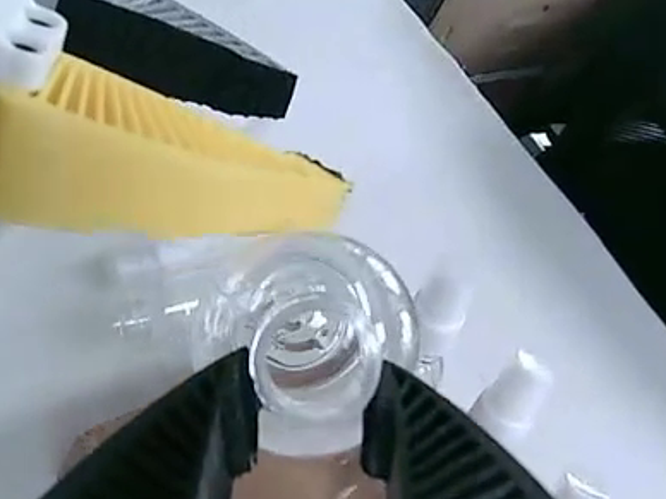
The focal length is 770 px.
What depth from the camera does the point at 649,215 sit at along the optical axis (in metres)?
0.639

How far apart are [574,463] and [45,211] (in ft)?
1.262

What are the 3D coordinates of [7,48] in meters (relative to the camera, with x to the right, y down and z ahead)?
(-0.050, -0.031, 0.122)

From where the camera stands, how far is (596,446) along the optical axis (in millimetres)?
454

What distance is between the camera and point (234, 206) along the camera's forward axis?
0.478ft

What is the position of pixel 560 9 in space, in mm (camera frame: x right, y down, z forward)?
(436, -461, 1483)

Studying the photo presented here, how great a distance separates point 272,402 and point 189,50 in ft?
0.290

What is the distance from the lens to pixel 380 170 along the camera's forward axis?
0.523 m

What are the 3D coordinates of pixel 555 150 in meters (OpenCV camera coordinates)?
(0.222, -0.099, 0.768)

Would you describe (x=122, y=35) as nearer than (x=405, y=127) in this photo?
Yes

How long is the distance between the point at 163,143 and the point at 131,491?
0.061m

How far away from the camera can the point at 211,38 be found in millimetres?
179

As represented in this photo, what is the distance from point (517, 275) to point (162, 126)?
41.1cm

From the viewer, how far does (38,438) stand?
334mm

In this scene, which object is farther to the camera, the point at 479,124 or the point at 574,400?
the point at 479,124

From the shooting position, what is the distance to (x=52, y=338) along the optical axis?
0.362 m

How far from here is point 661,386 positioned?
0.508 meters

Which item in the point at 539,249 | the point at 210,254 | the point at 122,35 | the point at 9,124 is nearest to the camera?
the point at 9,124

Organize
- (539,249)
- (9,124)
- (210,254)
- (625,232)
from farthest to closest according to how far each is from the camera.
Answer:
(625,232)
(539,249)
(210,254)
(9,124)

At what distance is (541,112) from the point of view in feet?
6.176

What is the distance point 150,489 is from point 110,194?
0.055 m

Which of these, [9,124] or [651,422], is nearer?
[9,124]

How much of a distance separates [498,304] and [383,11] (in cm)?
28.5
